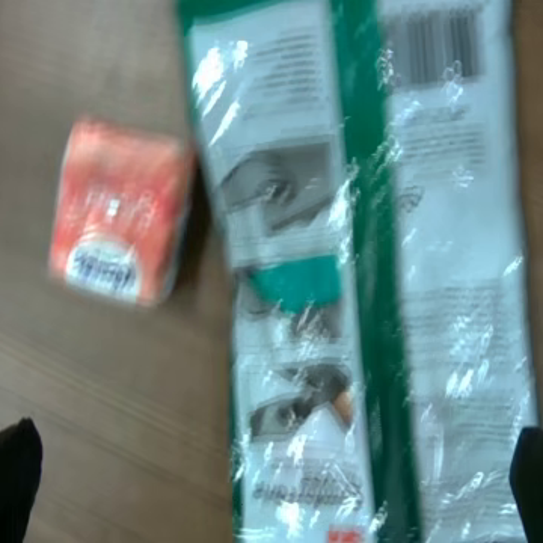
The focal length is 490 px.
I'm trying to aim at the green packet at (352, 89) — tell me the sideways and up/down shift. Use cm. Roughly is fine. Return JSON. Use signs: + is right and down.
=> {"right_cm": 3, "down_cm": -6}
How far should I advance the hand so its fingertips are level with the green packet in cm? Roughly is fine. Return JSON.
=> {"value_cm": 14}
